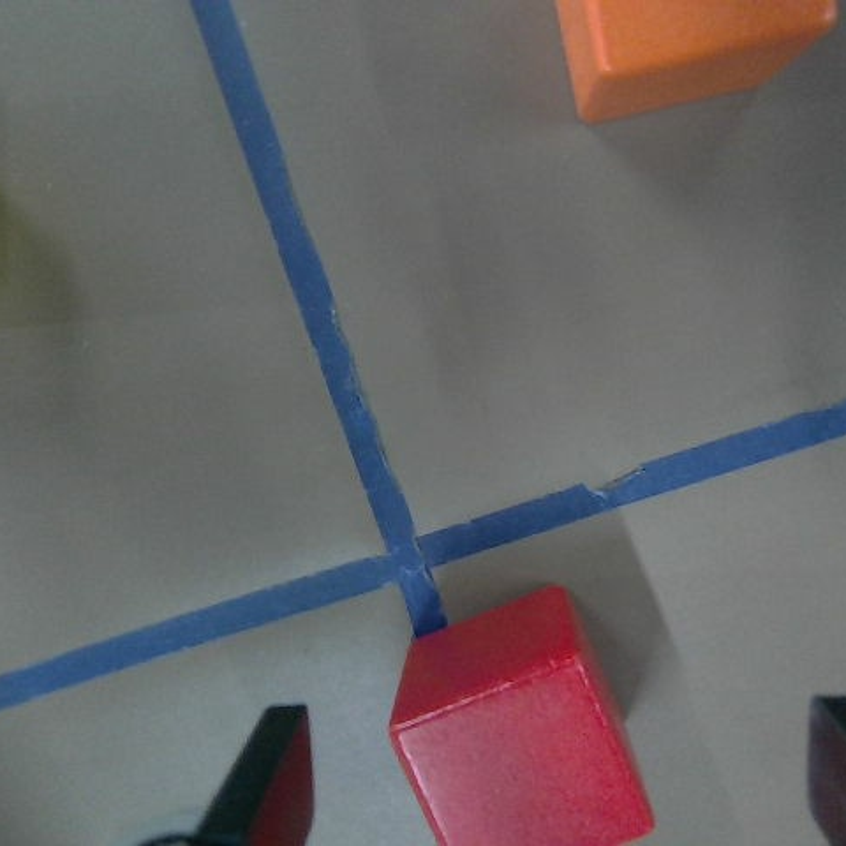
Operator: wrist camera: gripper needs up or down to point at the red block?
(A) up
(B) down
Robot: B
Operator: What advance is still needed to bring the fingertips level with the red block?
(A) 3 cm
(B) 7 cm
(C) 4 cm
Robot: A
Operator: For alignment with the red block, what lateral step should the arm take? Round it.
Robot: Left: 1 cm.
